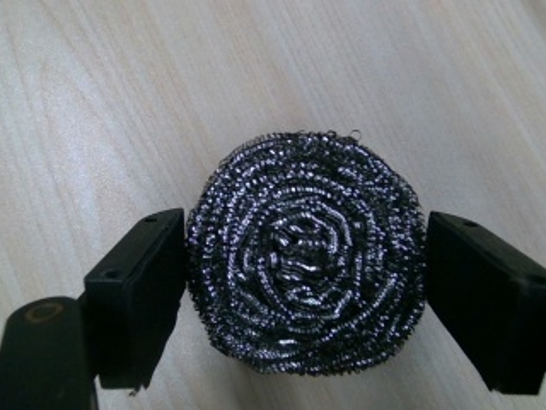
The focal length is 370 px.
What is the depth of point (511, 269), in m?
0.064
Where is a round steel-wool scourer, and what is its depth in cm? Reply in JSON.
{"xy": [306, 219], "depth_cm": 8.2}
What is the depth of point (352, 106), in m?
0.120
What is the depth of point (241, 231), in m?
0.084
